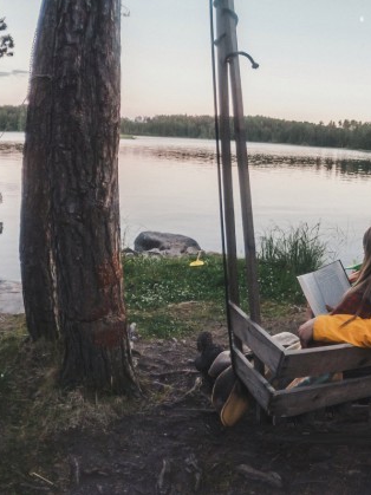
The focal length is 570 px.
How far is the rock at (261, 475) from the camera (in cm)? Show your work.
Edge pixels: (236, 467), (283, 483)
Actual size ≈ 27.4 cm
Size in pixels = √((283 - 236)² + (483 - 467)²) = 50 px
Depth = focal length × actual size / size in pixels = 570 × 27.4 / 50 = 312.4 cm
